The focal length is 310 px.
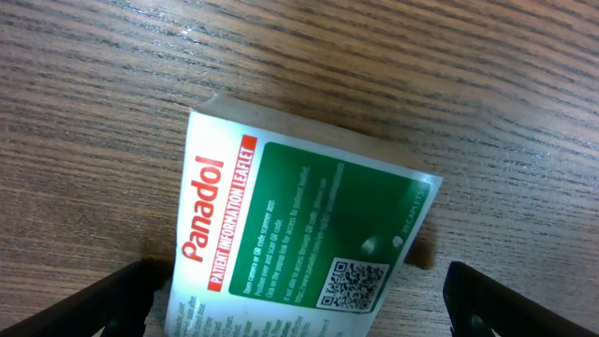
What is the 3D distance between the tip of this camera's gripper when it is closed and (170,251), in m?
0.04

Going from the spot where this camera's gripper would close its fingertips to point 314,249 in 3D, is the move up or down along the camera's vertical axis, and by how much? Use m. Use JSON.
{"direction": "up", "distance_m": 0.017}

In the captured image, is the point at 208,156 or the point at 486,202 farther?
the point at 486,202

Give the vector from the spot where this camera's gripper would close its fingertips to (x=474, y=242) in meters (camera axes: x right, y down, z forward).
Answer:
(0.059, -0.009, 0.005)

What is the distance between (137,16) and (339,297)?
8.4 cm

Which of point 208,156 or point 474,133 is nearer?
point 208,156

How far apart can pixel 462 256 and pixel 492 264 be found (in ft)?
0.04

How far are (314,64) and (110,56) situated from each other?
0.05 metres

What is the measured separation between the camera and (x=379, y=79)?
82 millimetres

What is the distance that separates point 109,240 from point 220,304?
0.05 m

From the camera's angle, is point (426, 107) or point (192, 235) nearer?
point (192, 235)

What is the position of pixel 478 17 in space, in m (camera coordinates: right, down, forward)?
(0.047, -0.040, 0.079)

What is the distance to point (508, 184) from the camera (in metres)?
0.09

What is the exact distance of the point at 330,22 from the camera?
0.254 ft

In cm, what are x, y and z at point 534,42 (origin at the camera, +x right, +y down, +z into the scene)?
(6.4, -3.4, 8.2)

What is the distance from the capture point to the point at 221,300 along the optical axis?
69 mm

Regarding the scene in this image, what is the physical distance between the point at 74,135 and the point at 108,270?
4.4 cm

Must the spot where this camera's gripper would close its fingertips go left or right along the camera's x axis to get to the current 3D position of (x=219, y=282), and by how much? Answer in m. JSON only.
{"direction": "left", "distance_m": 0.017}

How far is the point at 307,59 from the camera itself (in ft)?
0.26

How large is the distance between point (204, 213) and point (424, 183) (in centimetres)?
4.5

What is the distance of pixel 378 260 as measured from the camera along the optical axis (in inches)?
2.60

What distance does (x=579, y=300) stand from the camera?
0.11 metres

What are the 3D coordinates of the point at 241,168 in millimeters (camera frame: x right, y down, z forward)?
(-12, 0, 58)

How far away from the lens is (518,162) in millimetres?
92

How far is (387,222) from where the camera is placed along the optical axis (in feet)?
0.21
